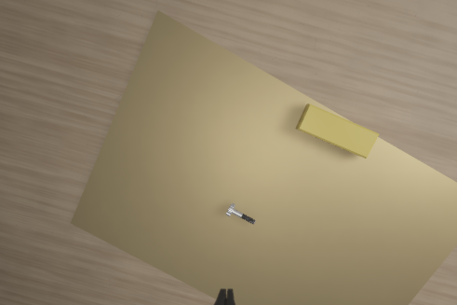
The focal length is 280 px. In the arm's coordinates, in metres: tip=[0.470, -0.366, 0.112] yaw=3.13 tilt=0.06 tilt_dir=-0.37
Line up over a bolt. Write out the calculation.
Bolt: at (239, 214)
Going straight down, the gripper lands at: (245, 208)
Gap right in the image ≈ -0.005 m
Gap up in the image ≈ -0.004 m
Image right, in the arm's axes = (cos(yaw), sin(yaw)) = (cos(3.13), sin(3.13)) = (-1.000, 0.012)
Image up, in the arm's axes = (-sin(yaw), cos(yaw)) = (-0.012, -1.000)
Move = gap right × image right + gap up × image up = -0.005 × (-1.000, 0.012) + (-0.004) × (-0.012, -1.000) = (0.005, 0.004) m
New position = tip + move = (0.470, -0.366) + (0.005, 0.004) = (0.475, -0.362) m
Length of the move = √(0.005² + 0.004²) = 0.006 m
Lined up already (within 0.02 m)? 0.006 < 0.02, so yes
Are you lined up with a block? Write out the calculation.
Block: at (337, 131)
Going straight down, the gripper lands at: (245, 208)
Gap right in the image ≈ 0.085 m
Gap up in the image ≈ 0.082 m
Image right, in the arm's axes = (cos(yaw), sin(yaw)) = (cos(3.13), sin(3.13)) = (-1.000, 0.012)
Image up, in the arm's axes = (-sin(yaw), cos(yaw)) = (-0.012, -1.000)
Move = gap right × image right + gap up × image up = 0.085 × (-1.000, 0.012) + 0.082 × (-0.012, -1.000) = (-0.086, -0.081) m
New position = tip + move = (0.470, -0.366) + (-0.086, -0.081) = (0.384, -0.447) m
Length of the move = √((-0.086)² + (-0.081)²) = 0.118 m
Lined up (within 0.02 m)? 0.118 ≥ 0.02, so no
